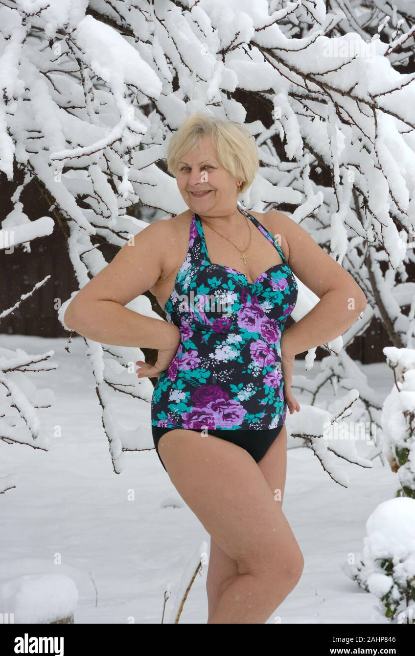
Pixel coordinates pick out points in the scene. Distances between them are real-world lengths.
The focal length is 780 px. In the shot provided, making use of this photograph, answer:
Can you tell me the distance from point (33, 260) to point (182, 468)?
29.4 feet

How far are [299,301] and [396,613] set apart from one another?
122 centimetres

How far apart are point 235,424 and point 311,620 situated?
1.32 meters

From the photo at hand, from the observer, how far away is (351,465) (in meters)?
6.41

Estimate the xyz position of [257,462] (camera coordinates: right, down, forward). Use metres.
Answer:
(0.14, 0.38, 2.20)

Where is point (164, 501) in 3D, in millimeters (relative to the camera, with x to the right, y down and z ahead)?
(-295, 1184, 5293)

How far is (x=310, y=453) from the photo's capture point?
695 centimetres

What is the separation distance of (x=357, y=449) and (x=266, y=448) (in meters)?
4.91

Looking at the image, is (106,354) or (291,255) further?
(106,354)

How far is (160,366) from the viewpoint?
216 cm

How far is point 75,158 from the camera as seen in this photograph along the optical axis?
3.28 metres

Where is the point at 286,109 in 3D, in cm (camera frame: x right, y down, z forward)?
(31, -85, 301)

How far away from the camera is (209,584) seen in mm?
2253

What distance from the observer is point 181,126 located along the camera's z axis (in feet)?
7.23

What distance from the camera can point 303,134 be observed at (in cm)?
338

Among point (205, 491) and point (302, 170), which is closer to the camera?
point (205, 491)

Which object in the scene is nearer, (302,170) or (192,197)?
(192,197)

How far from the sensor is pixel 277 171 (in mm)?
4758

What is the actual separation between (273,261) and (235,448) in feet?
1.84

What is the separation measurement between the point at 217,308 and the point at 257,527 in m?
0.58

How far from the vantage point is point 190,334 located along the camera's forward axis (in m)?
2.13

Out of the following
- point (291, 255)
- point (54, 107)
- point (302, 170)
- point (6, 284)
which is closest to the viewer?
point (291, 255)

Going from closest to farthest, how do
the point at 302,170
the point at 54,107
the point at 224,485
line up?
the point at 224,485
the point at 54,107
the point at 302,170
